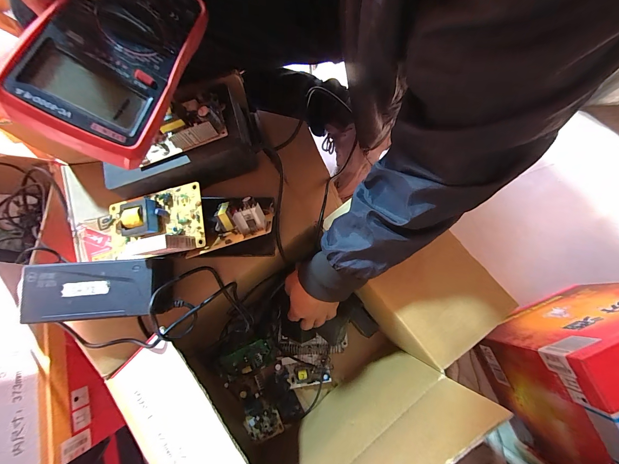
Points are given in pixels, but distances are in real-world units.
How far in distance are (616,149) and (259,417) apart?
1269 millimetres

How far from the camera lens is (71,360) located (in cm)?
41.8

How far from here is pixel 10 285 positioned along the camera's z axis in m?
0.362

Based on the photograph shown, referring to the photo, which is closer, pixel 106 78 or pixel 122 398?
pixel 106 78

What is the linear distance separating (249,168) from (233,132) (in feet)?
0.300

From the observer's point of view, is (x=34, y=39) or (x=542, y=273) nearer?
(x=34, y=39)

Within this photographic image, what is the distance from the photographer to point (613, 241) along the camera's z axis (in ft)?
2.274

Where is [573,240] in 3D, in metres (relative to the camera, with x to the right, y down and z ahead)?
(0.690, 0.023, 0.696)

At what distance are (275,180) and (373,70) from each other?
0.215 metres

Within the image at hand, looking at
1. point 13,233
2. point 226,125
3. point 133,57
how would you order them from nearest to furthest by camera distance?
point 133,57, point 226,125, point 13,233

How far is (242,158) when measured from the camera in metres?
0.376

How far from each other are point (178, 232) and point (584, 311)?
744mm

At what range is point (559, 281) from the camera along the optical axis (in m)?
0.664

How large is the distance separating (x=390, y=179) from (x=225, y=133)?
0.213m

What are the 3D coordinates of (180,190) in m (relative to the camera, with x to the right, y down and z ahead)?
(-0.169, -0.054, 0.353)

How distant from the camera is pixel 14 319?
0.361 metres

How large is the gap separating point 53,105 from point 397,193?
29.3 centimetres

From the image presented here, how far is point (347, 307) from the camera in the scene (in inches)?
20.87

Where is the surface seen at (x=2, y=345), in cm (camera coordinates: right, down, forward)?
(-38.1, 14.1, 33.7)

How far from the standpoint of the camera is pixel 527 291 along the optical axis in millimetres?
629

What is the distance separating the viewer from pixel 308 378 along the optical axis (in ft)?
1.982

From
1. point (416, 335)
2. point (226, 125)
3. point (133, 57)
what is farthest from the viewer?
point (416, 335)

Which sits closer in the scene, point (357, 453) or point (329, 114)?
point (357, 453)
